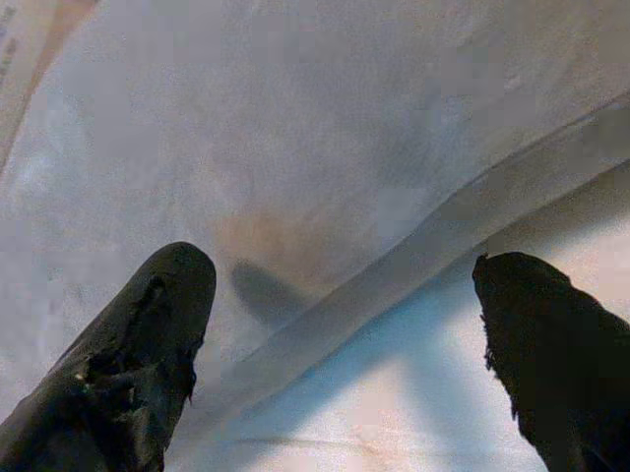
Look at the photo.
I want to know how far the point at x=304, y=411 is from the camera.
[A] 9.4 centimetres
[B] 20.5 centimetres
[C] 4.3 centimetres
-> [B] 20.5 centimetres
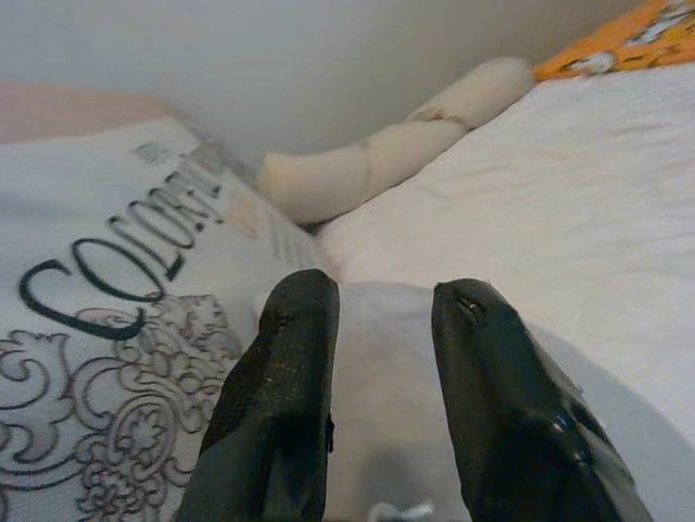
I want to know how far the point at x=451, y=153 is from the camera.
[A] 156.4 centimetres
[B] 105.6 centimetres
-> [B] 105.6 centimetres
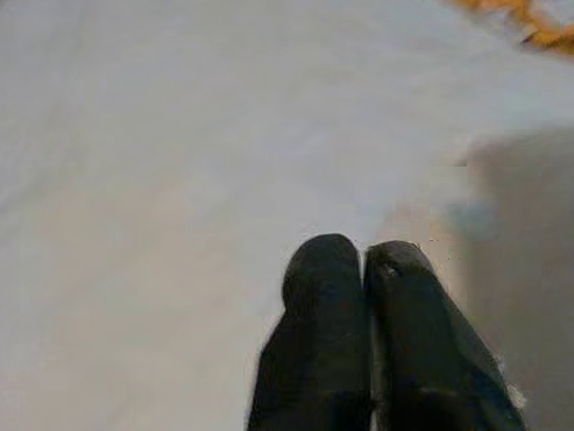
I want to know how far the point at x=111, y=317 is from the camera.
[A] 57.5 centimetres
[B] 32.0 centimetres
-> [B] 32.0 centimetres
